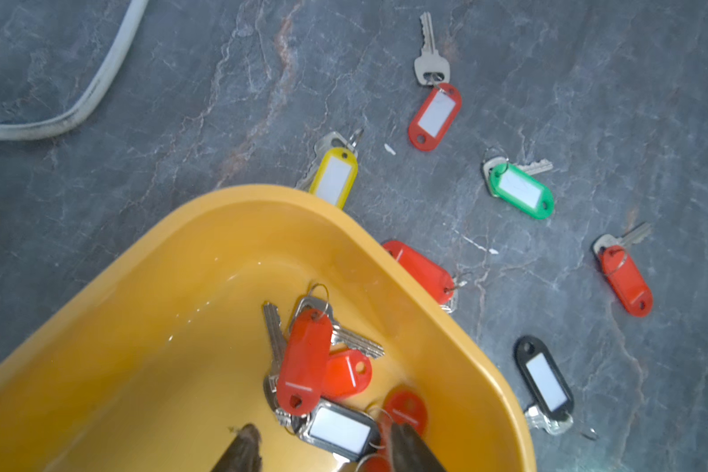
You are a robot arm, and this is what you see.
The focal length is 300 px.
TCP to the red tag at (436,280) along tool axis:
9.3 cm
the red-tagged key at (439,110) offset above or below gripper aim (wrist camera):
Up: 8.6 cm
L/R offset to the red tag at (436,280):
Right: 6.6 cm
